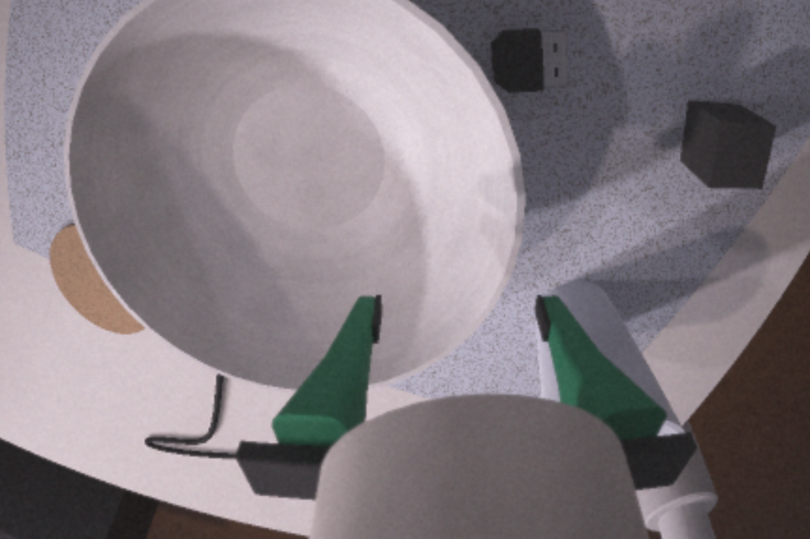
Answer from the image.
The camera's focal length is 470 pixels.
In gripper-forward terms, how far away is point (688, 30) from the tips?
90 mm
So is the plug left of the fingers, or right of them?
Right
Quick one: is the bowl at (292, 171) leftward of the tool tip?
Yes
